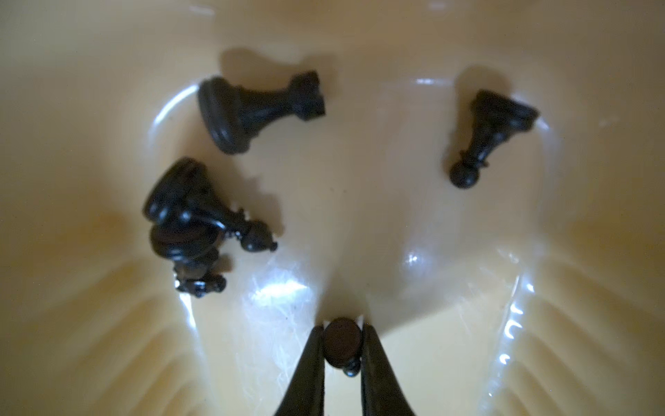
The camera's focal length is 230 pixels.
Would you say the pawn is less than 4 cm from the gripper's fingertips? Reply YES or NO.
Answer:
NO
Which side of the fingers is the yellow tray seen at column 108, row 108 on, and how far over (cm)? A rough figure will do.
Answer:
left 6 cm
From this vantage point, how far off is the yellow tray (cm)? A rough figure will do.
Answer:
approximately 6 cm
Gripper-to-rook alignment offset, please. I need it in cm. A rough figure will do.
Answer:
left 2 cm, up 8 cm
